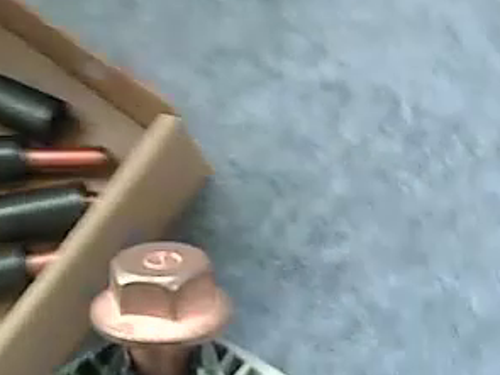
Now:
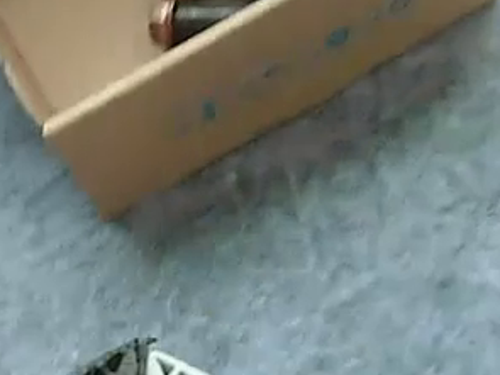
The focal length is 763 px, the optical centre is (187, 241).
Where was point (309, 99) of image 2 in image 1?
[83, 324]
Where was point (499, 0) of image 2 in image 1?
[214, 176]
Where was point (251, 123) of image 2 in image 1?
[40, 369]
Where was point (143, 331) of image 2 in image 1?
out of view
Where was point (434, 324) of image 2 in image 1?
out of view
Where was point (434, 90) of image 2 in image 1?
hidden
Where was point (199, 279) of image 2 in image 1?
out of view
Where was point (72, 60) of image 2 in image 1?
out of view
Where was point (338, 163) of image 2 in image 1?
out of view
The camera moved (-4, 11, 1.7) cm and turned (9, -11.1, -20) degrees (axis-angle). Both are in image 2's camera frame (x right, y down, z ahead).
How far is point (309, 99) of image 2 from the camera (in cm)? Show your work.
Same point in image 1: (83, 324)
Lens distortion: small
Corrected for the turn = (83, 324) rotated by (-9, 11.1, 20) degrees = (185, 429)
Parallax in y = 429 − 99 = 330 px
Pixels from centre = 429 − 241 = 188 px
Depth = (focal length × move down − pixels from centre × move ahead) / parallax = (763 × 11 − 188 × 1.7) / 330 = (8393 − 319.6) / 330 = 8073.4 / 330 = 24.5 cm
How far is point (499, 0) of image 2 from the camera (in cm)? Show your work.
Same point in image 1: (214, 176)
Lens distortion: small
Corrected for the turn = (214, 176) rotated by (-9, 11.1, 20) degrees = (363, 334)
Parallax in y = 334 − 0 = 334 px
Pixels from centre = 334 − 241 = 93 px
Depth = (focal length × move down − pixels from centre × move ahead) / parallax = (763 × 11 − 93 × 1.7) / 334 = (8393 − 158.1) / 334 = 8234.9 / 334 = 24.7 cm
